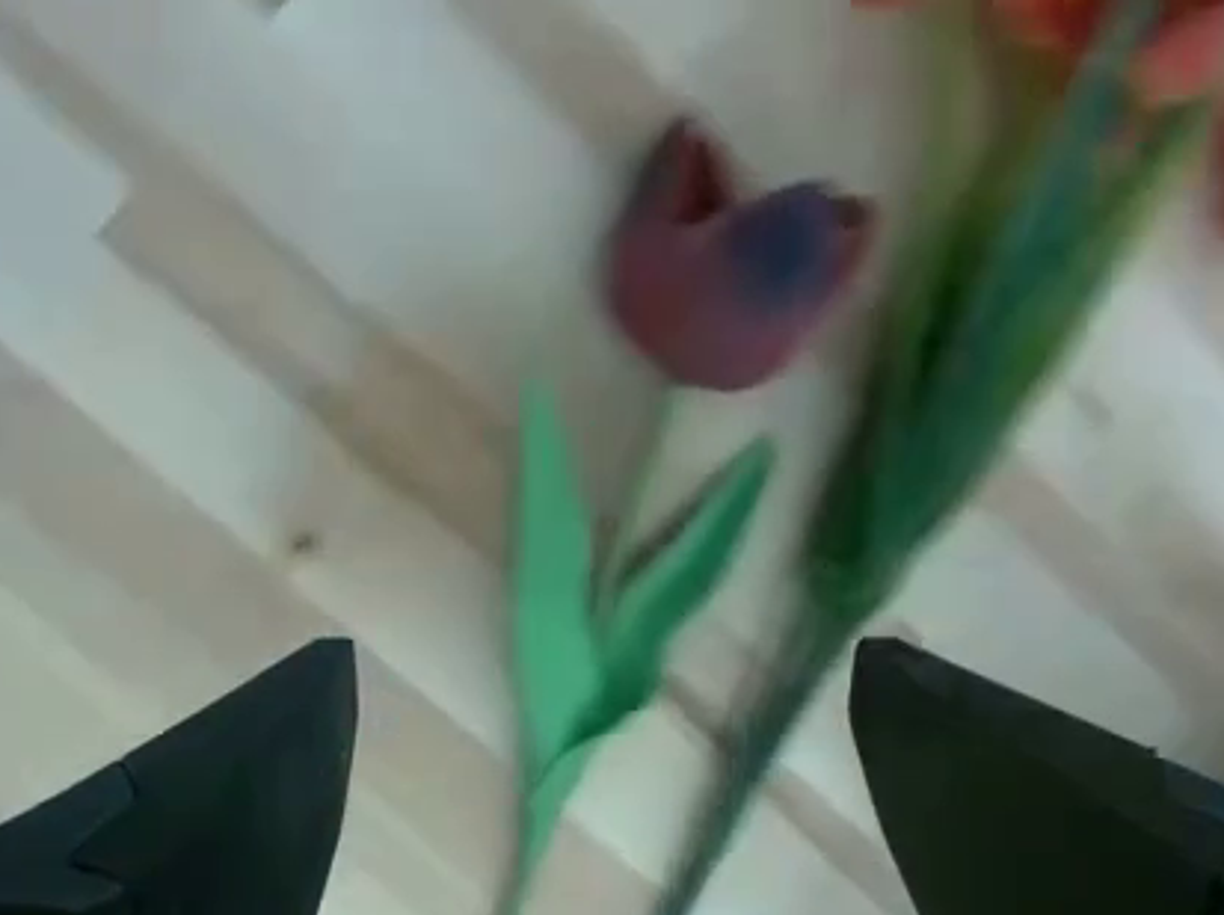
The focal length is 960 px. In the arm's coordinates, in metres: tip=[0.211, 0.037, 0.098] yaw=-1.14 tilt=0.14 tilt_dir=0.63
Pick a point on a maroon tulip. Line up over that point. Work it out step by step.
Maroon tulip: at (736, 267)
Where the gripper would land: (597, 502)
Gap right in the image: about 0.023 m
Gap up in the image: about 0.049 m
Image right, in the arm's axes = (cos(yaw), sin(yaw)) = (cos(-1.14), sin(-1.14)) = (0.418, -0.909)
Image up, in the arm's axes = (-sin(yaw), cos(yaw)) = (0.909, 0.418)
Move = gap right * image right + gap up * image up = 0.023 * (0.418, -0.909) + 0.049 * (0.909, 0.418) = (0.054, 0.000) m
Target = tip + move = (0.211, 0.037) + (0.054, 0.000) = (0.265, 0.037) m
Length of the move = sqrt(0.054^2 + 0.000^2) = 0.054 m
Lined up before moving (within 0.02 m)? 0.054 >= 0.02, so no
